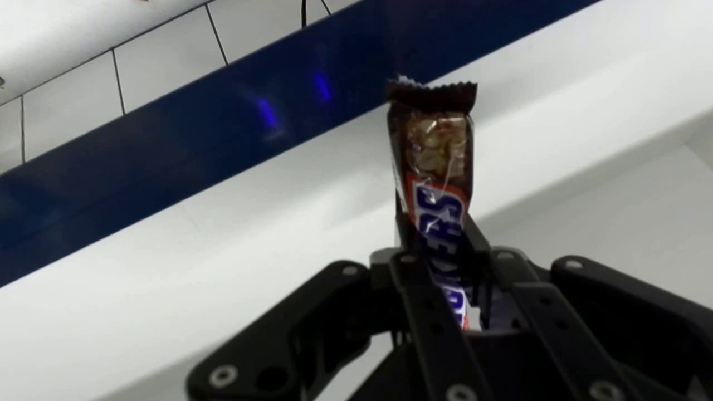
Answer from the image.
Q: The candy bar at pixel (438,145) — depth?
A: 140 mm
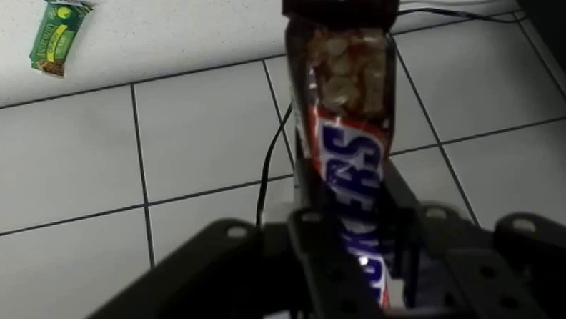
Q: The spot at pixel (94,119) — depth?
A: 736 mm
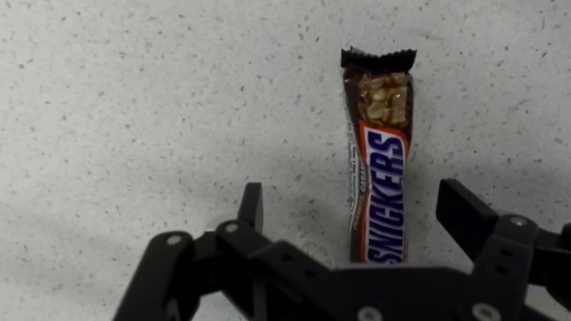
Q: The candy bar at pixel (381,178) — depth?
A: 154 mm
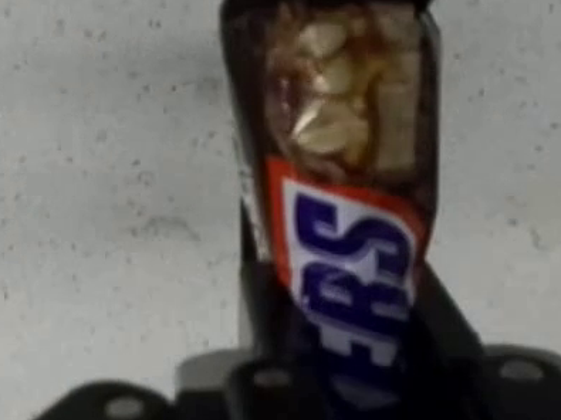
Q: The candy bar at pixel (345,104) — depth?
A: 144 mm
